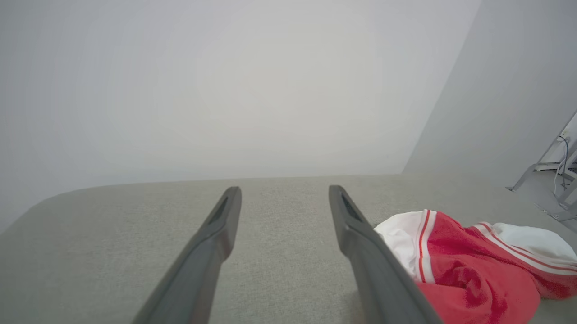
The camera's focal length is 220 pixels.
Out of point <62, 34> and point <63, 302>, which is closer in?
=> Point <63, 302>
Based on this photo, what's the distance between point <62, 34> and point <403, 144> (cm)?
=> 90.3 centimeters
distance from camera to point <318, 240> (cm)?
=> 31.5 centimeters
